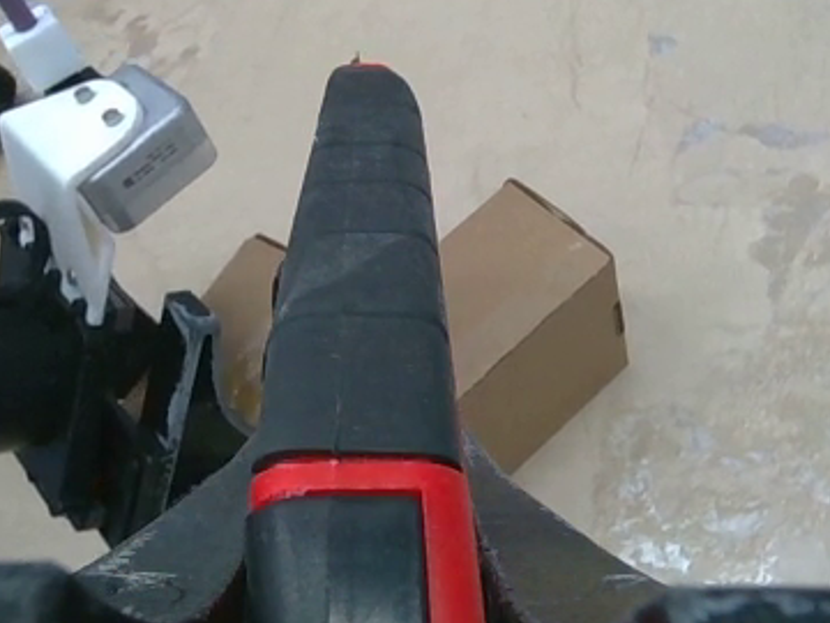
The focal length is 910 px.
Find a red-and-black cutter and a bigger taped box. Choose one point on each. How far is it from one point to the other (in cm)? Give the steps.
Red-and-black cutter: at (360, 529), depth ≈ 7.3 cm
Bigger taped box: at (533, 303), depth ≈ 35.2 cm
Difference across the image ≈ 6.6 cm
Depth difference = 35.2 - 7.3 = 27.9 cm
Distance = √(difference across the image² + depth difference²) = √(6.6² + 27.9²) = 28.7 cm
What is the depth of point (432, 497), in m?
0.076
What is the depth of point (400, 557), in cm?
7.1
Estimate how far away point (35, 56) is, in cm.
28.0
